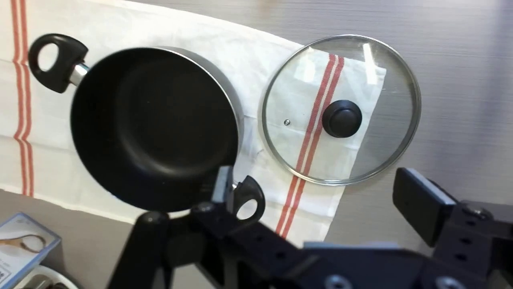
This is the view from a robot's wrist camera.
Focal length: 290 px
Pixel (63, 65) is 108 mm above the table.
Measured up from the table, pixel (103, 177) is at 89 mm.
